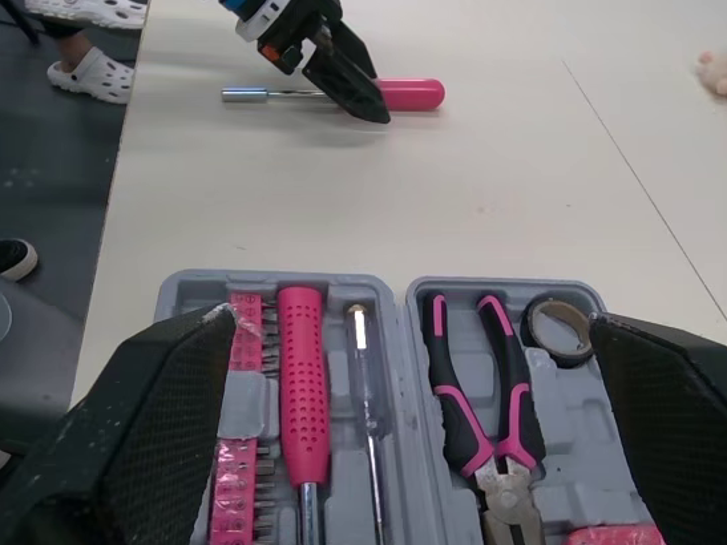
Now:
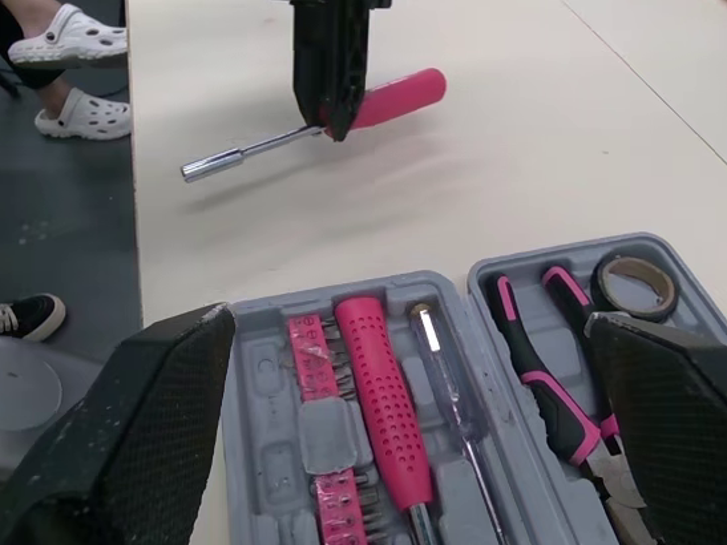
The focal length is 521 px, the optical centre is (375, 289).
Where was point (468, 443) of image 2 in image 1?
[370, 437]
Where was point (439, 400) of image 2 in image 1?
[353, 394]
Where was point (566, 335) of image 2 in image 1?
[487, 360]
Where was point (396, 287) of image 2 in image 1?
[339, 285]
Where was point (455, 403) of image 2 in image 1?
[367, 399]
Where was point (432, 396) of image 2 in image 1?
[348, 389]
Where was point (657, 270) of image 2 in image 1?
[583, 318]
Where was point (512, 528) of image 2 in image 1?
[391, 520]
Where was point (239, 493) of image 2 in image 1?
hidden
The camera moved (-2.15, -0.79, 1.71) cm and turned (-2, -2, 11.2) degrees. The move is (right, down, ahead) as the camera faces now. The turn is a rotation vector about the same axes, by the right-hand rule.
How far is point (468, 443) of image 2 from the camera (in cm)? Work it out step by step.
Match in image 1: (370, 437)
Lens distortion: small
Corrected for the turn = (370, 437) rotated by (2, 2, -11.2) degrees = (415, 414)
Shift in x = 415 - 468 = -53 px
Pixels from centre = 415 - 375 = 40 px
Depth = (focal length · move right - pixels from centre · move ahead) / shift = (521 · (-2.15) - 40 · 1.71) / (-53) = (-1120.15 - 68.4) / (-53) = -1188.55 / (-53) = 22.4 cm
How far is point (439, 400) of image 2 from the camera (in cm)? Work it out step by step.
Match in image 1: (353, 394)
Lens distortion: small
Corrected for the turn = (353, 394) rotated by (2, 2, -11.2) degrees = (390, 376)
Shift in x = 390 - 439 = -49 px
Pixels from centre = 390 - 375 = 15 px
Depth = (focal length · move right - pixels from centre · move ahead) / shift = (521 · (-2.15) - 15 · 1.71) / (-49) = (-1120.15 - 25.65) / (-49) = -1145.8 / (-49) = 23.4 cm
